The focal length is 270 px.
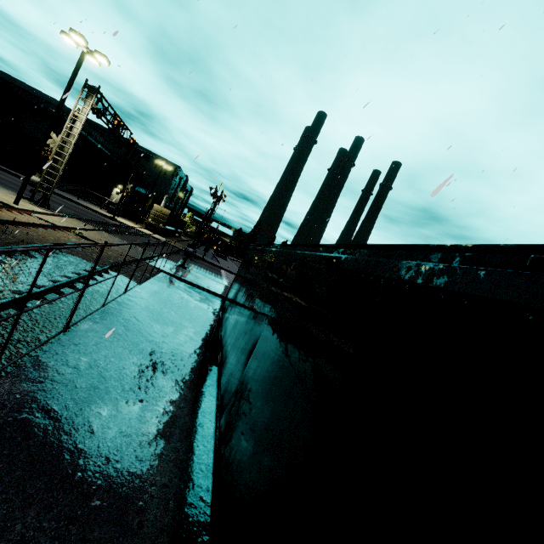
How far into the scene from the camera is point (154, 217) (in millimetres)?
41656

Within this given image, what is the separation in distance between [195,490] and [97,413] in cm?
203

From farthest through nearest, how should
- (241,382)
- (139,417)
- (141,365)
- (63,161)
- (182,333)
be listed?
1. (63,161)
2. (182,333)
3. (141,365)
4. (139,417)
5. (241,382)

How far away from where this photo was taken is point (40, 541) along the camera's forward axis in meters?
2.79

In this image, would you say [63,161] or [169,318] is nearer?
[169,318]

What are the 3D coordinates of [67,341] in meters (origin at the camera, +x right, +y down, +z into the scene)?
(-4.29, 1.45, 5.71)

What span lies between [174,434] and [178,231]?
57.6 meters

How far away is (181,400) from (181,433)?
1.00 m

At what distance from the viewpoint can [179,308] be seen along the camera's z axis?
12516mm

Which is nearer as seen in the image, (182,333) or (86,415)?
(86,415)

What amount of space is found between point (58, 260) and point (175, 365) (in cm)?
634

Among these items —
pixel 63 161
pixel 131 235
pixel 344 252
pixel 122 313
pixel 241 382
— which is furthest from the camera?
pixel 131 235

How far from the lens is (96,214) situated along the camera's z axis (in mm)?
32500

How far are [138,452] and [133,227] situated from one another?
35.6 m

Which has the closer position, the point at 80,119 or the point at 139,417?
the point at 139,417

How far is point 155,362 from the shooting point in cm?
712

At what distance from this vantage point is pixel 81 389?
470 centimetres

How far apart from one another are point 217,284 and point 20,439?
59.5ft

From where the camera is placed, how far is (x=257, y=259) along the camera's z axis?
23.7 feet

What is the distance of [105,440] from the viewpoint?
14.0 feet

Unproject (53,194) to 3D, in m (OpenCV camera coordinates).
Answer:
(-26.20, -9.35, 32.69)

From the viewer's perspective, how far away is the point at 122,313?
8.35 metres

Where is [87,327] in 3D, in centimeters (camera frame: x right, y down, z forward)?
(-447, 135, 661)
